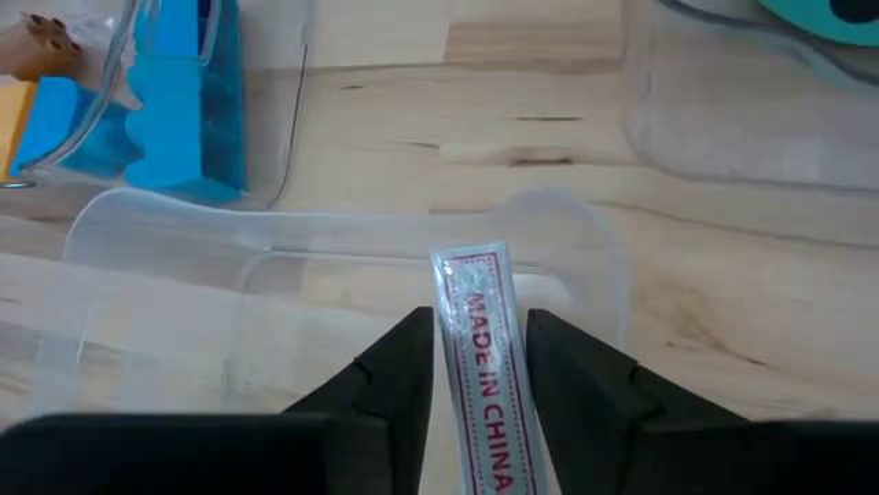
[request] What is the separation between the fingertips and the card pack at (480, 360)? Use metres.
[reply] 0.012 metres.
